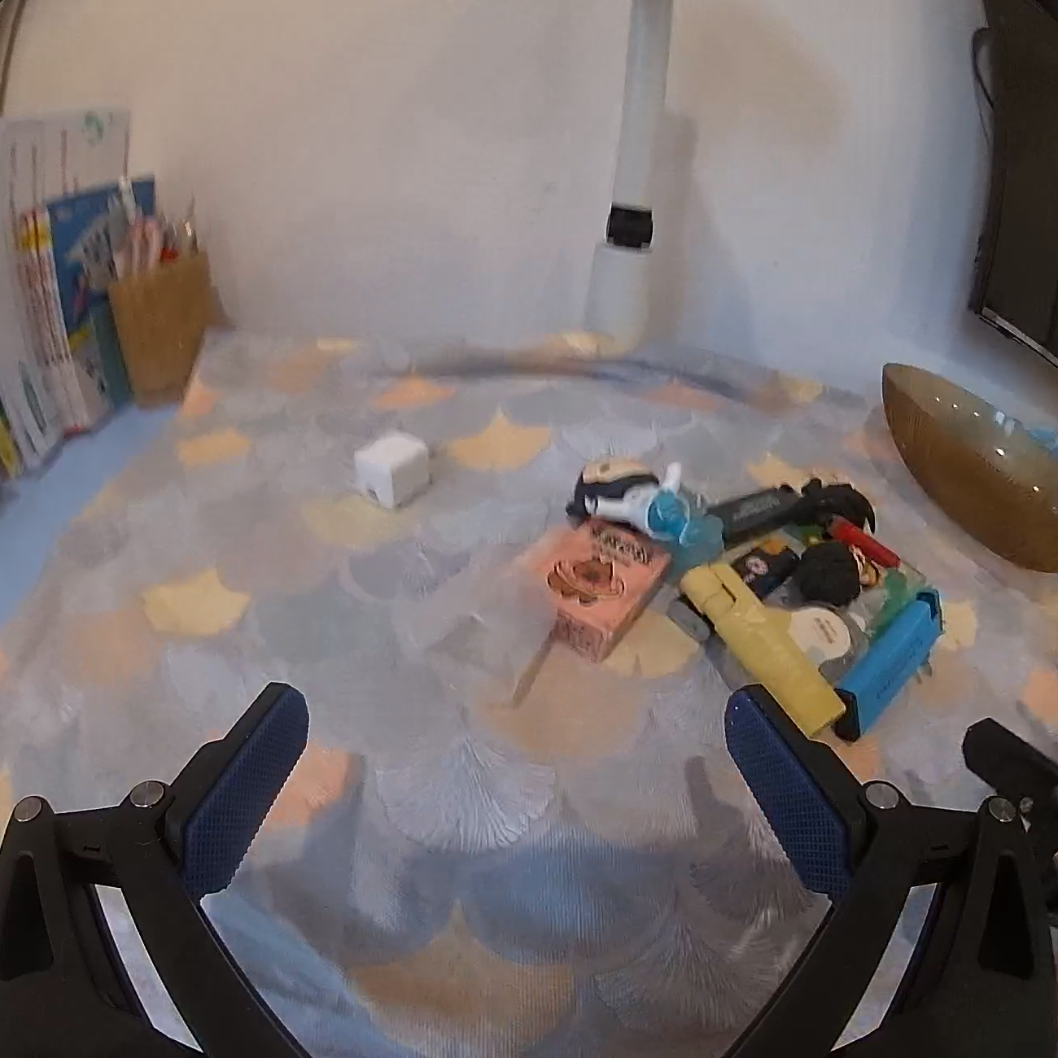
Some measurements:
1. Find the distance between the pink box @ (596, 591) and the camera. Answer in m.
0.182m from the camera.
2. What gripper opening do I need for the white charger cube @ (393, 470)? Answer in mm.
roughly 40mm
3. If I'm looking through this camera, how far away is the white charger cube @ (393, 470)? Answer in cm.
Close to 23.0cm.
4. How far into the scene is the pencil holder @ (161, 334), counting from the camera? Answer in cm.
Roughly 30.4cm.
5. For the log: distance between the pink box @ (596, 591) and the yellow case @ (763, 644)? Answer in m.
Around 0.064m, point to point.
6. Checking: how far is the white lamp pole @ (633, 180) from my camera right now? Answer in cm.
Looks like 26.6cm.
